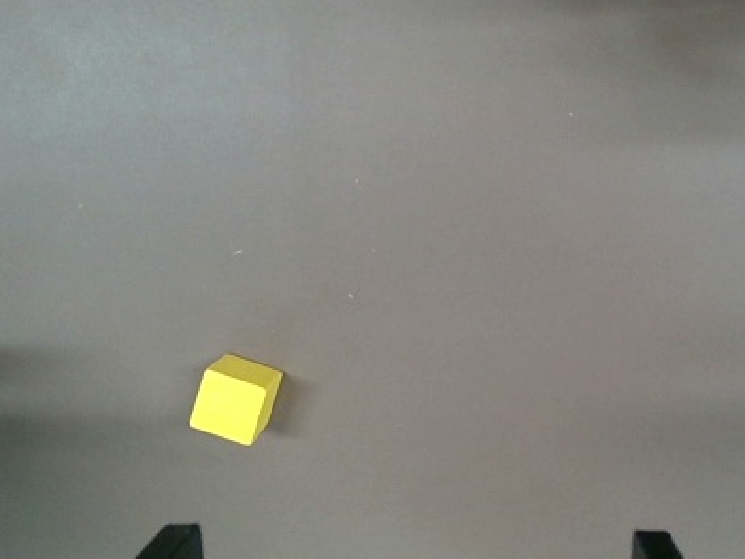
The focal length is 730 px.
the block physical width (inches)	2.2
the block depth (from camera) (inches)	21.8
